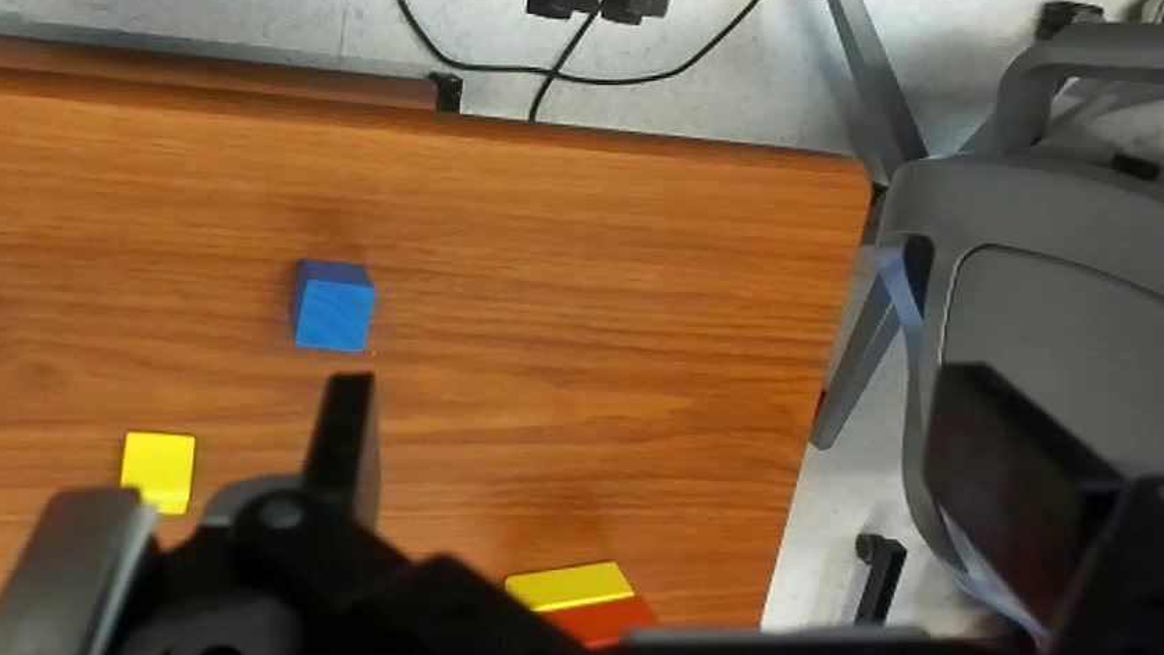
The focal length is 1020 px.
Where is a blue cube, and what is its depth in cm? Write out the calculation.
Location: (334, 289)
Opposite edges: (328, 350), (337, 263)
Size in pixels = sqrt((337 - 328)**2 + (350 - 263)**2) = 87 px
True size ~ 3.7 cm
Distance from the camera = focal length * true size / size in pixels = 1020 * 3.7 / 87 = 43.4 cm
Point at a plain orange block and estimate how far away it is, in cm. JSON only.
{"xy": [625, 609], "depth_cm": 51.2}
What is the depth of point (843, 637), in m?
0.098
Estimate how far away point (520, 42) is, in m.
1.248
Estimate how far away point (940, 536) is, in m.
0.942
